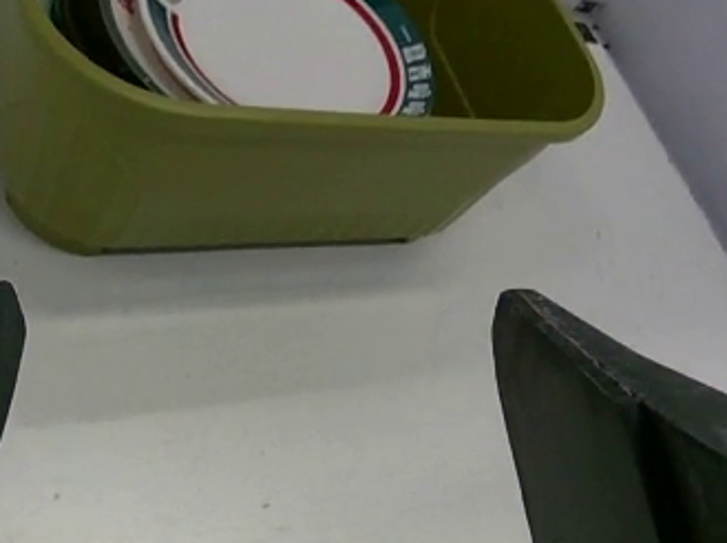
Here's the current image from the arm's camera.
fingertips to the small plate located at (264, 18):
44 centimetres
